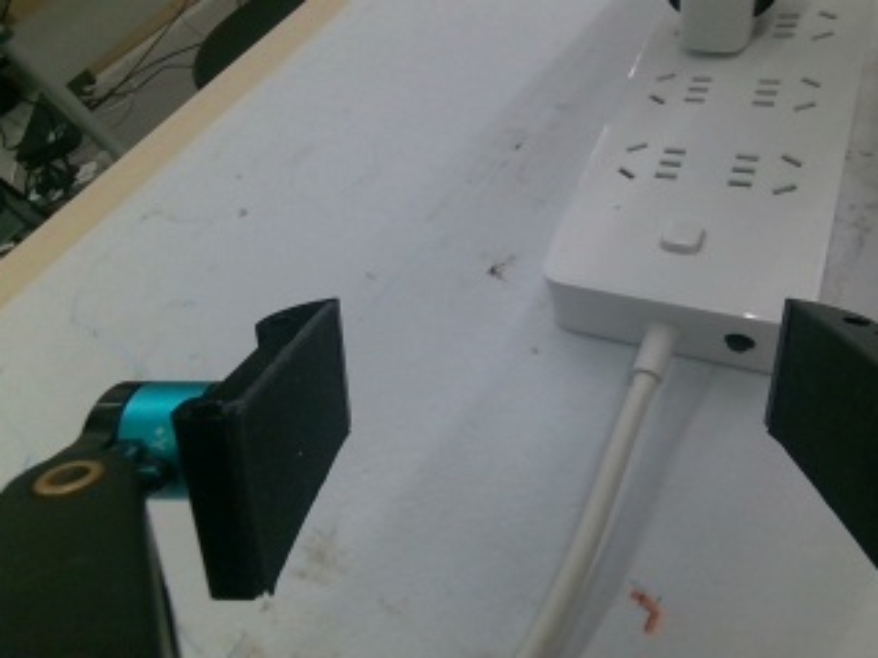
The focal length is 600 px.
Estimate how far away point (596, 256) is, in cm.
20.0
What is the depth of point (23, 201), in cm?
130.2
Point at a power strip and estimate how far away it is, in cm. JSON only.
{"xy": [692, 239], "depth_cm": 19.1}
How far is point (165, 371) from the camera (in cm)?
26.4
